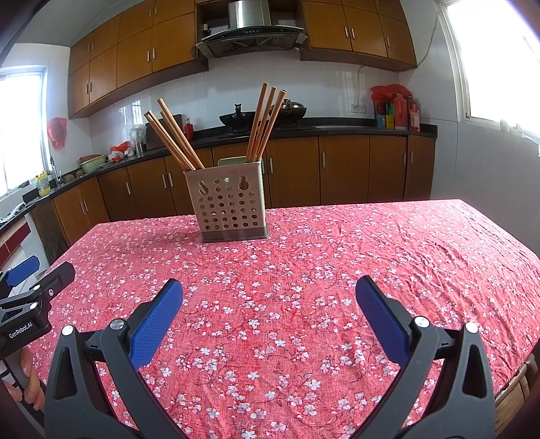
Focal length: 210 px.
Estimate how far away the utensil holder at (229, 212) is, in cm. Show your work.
Physical size: about 15.7 cm
Edge pixels: (221, 159), (230, 241)
Apparent size = sqrt((230 - 221)^2 + (241 - 159)^2) = 82 px
Depth = focal length * physical size / apparent size = 210 * 15.7 / 82 = 40.2 cm
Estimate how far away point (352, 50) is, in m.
1.226
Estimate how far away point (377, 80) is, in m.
1.634
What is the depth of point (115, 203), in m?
1.508
